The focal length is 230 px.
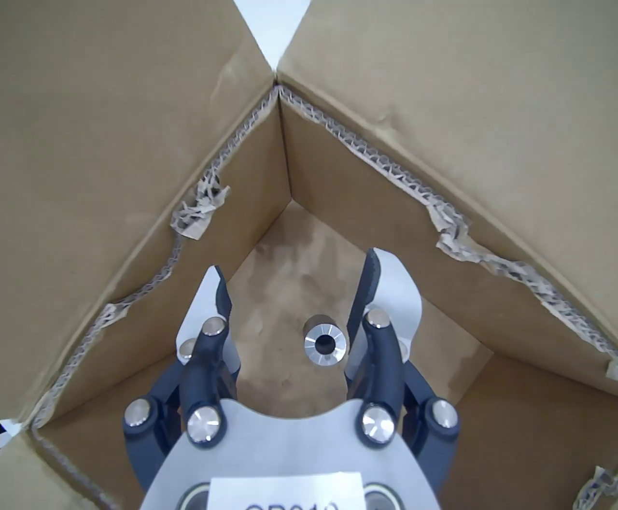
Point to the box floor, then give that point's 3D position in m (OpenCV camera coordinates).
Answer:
[289,240], at (-0.017, -0.015, 0.265)

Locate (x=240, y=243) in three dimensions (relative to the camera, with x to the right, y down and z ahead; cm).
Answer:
(-6.1, -1.0, 22.2)

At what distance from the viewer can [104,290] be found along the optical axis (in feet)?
0.374

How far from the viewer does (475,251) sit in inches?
4.69

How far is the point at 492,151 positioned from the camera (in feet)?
0.322

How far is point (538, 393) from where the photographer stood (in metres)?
0.188

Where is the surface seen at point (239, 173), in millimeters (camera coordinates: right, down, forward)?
(-41, -51, 147)

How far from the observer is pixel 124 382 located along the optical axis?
0.186 metres

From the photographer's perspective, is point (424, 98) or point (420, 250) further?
point (420, 250)

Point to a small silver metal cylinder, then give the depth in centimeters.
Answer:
(325, 343), 21.5 centimeters

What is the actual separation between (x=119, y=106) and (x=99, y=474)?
7.47 inches

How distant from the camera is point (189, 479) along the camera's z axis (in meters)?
0.049

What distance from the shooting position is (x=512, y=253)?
11.1cm

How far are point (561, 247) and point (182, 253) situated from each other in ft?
0.672

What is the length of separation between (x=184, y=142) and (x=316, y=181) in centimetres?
10.7

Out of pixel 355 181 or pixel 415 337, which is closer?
pixel 355 181

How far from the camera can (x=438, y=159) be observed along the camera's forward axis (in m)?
0.107

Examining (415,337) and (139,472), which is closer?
(139,472)
